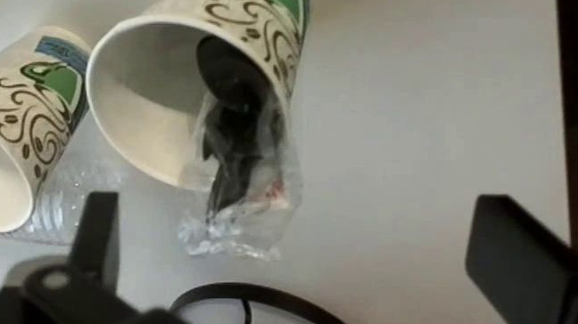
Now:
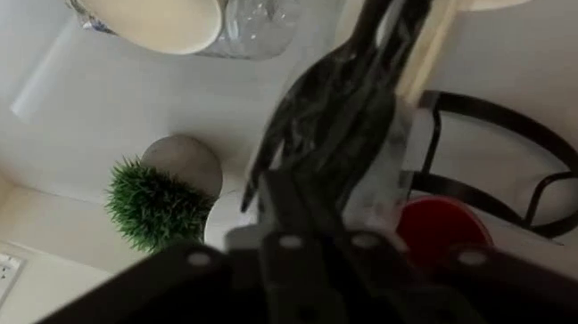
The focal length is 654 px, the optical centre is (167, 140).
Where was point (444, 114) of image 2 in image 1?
[254, 304]
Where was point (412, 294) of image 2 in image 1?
on the gripper
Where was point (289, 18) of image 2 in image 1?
hidden
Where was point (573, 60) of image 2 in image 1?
[344, 256]
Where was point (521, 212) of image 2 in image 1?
out of view
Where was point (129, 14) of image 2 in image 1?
out of view
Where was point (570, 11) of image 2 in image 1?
[333, 212]
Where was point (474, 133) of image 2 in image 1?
out of view
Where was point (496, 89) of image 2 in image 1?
[293, 283]
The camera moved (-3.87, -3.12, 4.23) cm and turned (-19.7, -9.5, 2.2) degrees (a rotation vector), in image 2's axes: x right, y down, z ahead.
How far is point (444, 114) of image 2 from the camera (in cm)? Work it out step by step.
In image 1: (254, 304)
Lens distortion: small
Corrected for the turn = (254, 304) rotated by (19.7, 9.5, -2.2) degrees = (367, 71)
Parallax in x = 367 − 444 = -77 px
Pixels from centre = 367 − 167 = 200 px
Depth = (focal length × move right − pixels from centre × move ahead) ÷ parallax = (654 × (-3.87) − 200 × 4.23) ÷ (-77) = (-2530.98 − 846) ÷ (-77) = -3376.98 ÷ (-77) = 43.9 cm
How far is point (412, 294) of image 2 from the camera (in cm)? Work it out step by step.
In image 1: it moves with the camera, so can't triangulate
Estimated depth ≈ 10.2 cm
